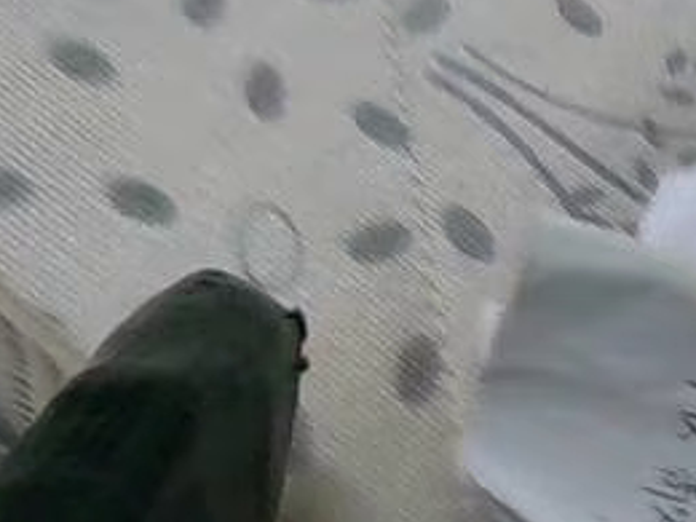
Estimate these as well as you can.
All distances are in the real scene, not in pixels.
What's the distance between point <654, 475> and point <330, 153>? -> 6.2 cm.
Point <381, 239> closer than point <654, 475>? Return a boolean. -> False
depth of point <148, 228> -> 13.4 cm.
